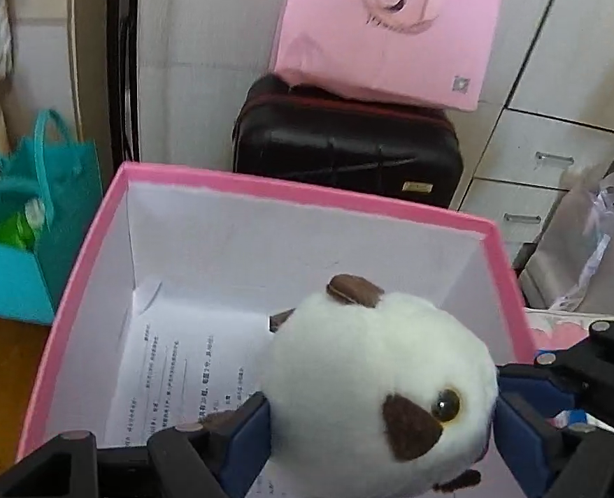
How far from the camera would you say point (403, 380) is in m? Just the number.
0.113
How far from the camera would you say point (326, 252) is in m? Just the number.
0.293
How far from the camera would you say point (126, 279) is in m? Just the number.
0.291
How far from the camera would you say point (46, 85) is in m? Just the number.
0.981
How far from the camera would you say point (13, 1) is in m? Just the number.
0.830
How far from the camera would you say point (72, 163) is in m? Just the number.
0.857
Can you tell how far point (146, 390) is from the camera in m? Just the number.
0.284
